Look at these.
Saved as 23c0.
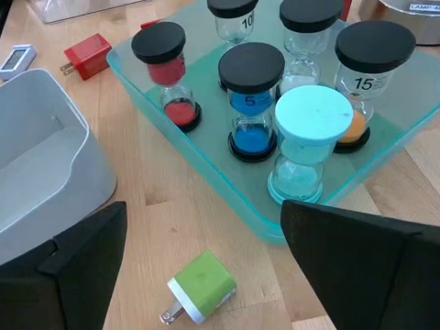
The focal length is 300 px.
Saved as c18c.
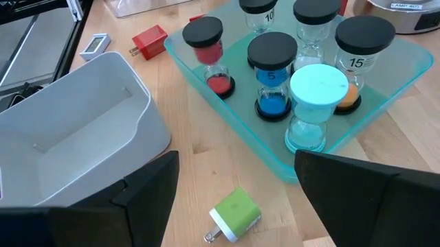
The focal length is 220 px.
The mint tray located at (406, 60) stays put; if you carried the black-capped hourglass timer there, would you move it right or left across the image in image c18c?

right

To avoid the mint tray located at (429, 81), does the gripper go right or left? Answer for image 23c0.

left

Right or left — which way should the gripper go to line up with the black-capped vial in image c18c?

right

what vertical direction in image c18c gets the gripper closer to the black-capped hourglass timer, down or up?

up

